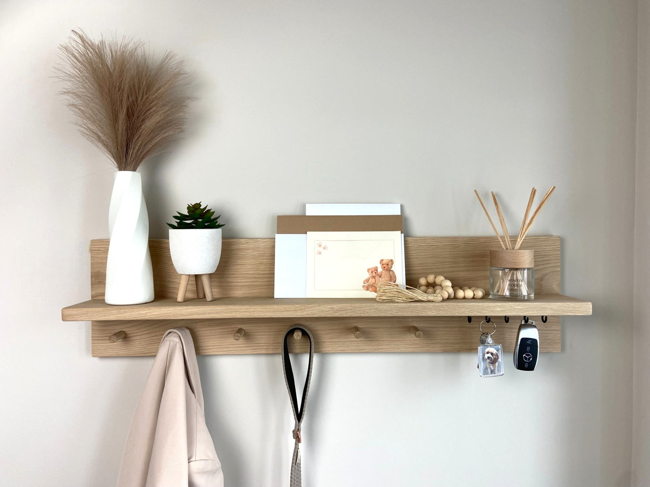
Would the white ceramic vase located at (128, 243) make it through a 4 cm-wide passage? nope
Longest side of the white ceramic vase located at (128, 243) — how long in centimeters? Leave out the unit. 22
Estimate the physical length of the teddy bear greeting card from the picture. I need it in centimeters. Leave out the unit. 17
Would a ruler show the jute tassel as wider than 4.8 cm? nope
I'm curious how long the jute tassel is. I need it in centimeters. Leave out the unit. 11
How long is the kraft brown envelope located at (339, 223) please in centimeters? Leave out the unit. 22
